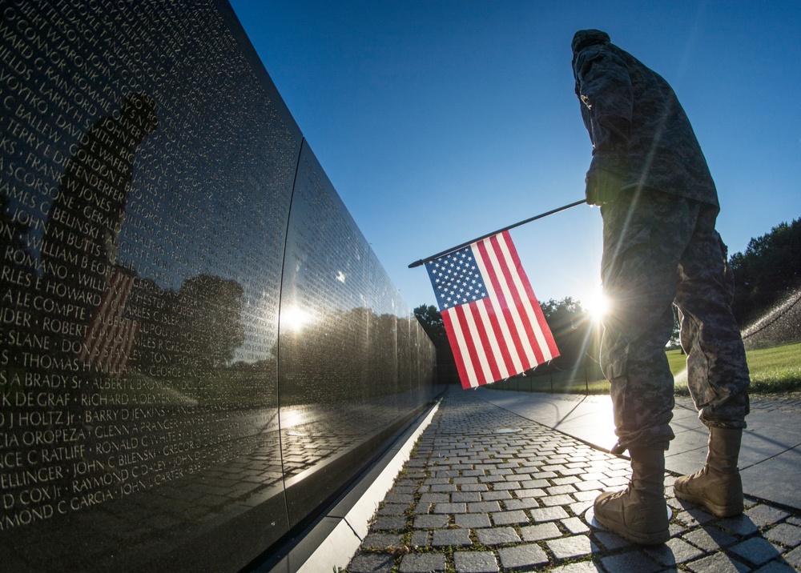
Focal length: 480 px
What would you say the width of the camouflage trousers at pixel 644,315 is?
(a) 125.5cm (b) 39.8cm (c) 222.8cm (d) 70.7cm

(b)

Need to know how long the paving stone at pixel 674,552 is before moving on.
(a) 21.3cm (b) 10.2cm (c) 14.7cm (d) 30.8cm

(c)

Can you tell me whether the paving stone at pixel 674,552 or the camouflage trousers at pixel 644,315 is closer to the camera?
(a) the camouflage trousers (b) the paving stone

(b)

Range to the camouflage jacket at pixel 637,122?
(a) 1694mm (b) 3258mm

(a)

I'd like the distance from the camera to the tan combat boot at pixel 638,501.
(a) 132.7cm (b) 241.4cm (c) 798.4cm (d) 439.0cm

(a)

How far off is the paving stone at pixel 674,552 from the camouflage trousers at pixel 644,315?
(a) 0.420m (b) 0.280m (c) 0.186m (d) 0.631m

(d)

